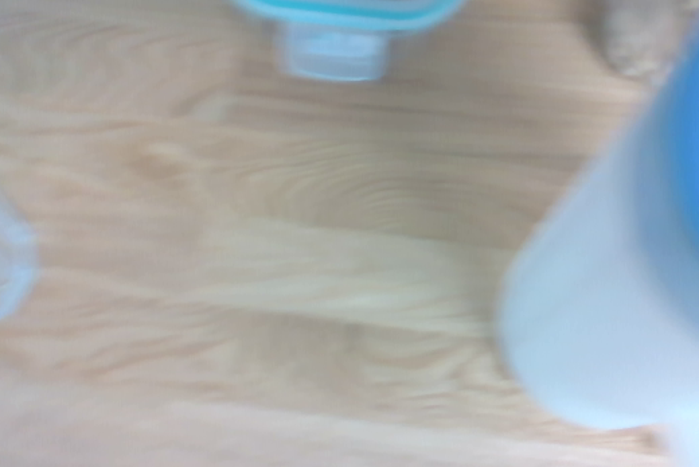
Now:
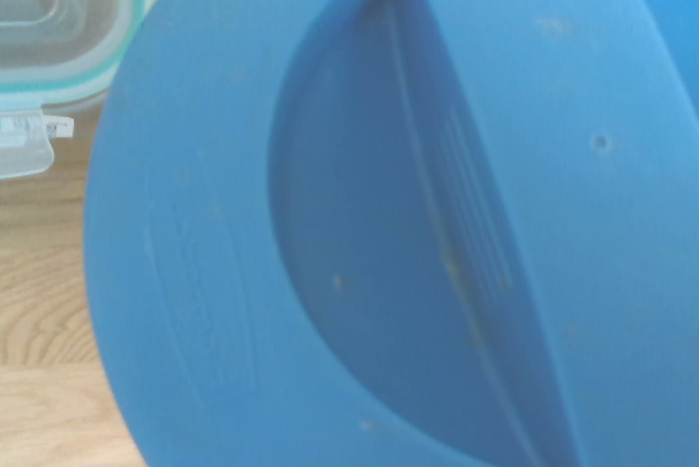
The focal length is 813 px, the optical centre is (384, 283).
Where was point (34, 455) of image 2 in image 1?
[311, 290]
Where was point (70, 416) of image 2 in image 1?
[340, 267]
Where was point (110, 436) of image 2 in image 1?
[371, 286]
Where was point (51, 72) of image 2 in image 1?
[393, 5]
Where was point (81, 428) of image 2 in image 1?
[347, 277]
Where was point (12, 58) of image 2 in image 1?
out of view
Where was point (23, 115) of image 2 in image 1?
[362, 34]
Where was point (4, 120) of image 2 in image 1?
[348, 36]
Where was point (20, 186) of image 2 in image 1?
[318, 87]
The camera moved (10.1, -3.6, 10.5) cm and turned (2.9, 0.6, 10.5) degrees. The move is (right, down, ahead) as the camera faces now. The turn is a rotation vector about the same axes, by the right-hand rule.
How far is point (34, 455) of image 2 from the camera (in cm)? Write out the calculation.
Same point in image 1: (311, 290)
Lens distortion: small
With the camera's turn undone = (311, 290) rotated by (-2.9, -0.6, -10.5) degrees = (309, 345)
Disparity in x = 309 - 34 = 275 px
Pixels from centre = 309 - 384 = -75 px
Depth = (focal length * move right - pixels from centre * move ahead) / disparity = (813 * 10.1 - (-75) * 10.5) / 275 = (8211.3 - (-787.5)) / 275 = 8998.8 / 275 = 32.7 cm
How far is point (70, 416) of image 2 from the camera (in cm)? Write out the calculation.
Same point in image 1: (340, 267)
Lens distortion: small
With the camera's turn undone = (340, 267) rotated by (-2.9, -0.6, -10.5) degrees = (333, 317)
Disparity in x = 333 - 70 = 263 px
Pixels from centre = 333 - 384 = -51 px
Depth = (focal length * move right - pixels from centre * move ahead) / disparity = (813 * 10.1 - (-51) * 10.5) / 263 = (8211.3 - (-535.5)) / 263 = 8746.8 / 263 = 33.3 cm
